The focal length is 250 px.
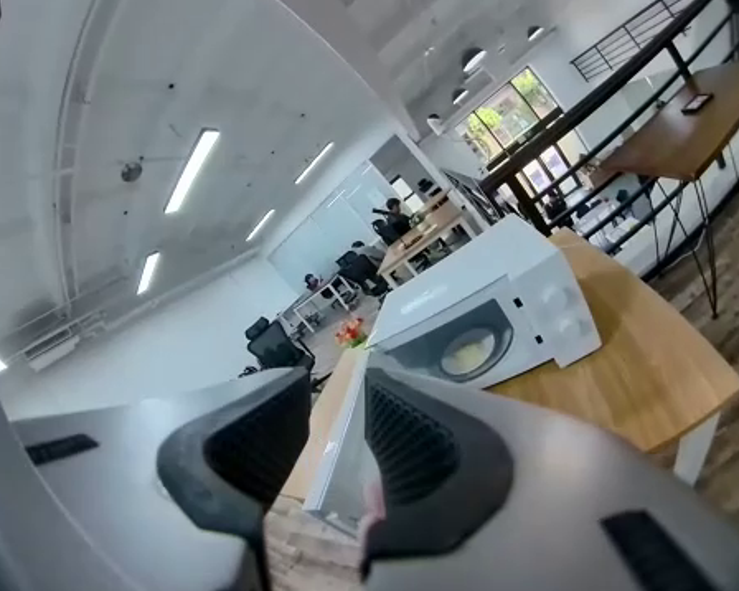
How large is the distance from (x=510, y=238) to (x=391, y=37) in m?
4.454

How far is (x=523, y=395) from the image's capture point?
48.3 cm

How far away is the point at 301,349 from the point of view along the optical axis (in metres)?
2.860

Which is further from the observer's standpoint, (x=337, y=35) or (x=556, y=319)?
(x=337, y=35)

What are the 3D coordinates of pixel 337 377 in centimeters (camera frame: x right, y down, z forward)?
(-14.1, 37.8, 113.8)

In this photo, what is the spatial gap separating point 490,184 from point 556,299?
0.934 m

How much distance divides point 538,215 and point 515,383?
0.999 m

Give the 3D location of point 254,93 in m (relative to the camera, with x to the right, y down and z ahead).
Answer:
(-1.442, -2.593, 2.344)

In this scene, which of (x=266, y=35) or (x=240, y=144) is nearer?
(x=266, y=35)

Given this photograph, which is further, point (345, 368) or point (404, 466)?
point (345, 368)

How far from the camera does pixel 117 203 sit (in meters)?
2.094

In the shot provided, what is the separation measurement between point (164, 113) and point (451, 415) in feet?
10.695

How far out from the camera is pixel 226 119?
2417 mm

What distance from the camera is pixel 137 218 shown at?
2.638m

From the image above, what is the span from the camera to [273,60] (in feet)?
6.651

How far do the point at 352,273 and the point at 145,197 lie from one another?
122.65 inches

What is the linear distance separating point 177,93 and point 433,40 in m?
4.397

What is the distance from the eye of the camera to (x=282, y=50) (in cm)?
197.0

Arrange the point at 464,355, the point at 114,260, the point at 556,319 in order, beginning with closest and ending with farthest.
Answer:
the point at 556,319 < the point at 464,355 < the point at 114,260

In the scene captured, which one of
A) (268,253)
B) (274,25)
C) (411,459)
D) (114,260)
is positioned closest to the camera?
(411,459)

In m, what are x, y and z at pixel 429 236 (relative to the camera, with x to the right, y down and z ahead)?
(0.551, -0.516, 2.194)

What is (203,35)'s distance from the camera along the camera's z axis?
1177 millimetres

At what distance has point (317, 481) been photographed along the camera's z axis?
1.031 ft
